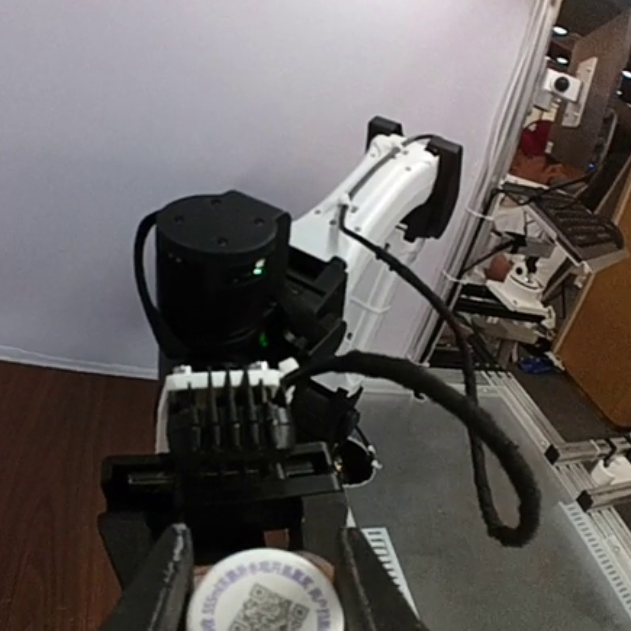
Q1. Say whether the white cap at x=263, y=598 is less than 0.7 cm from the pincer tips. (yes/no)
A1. No

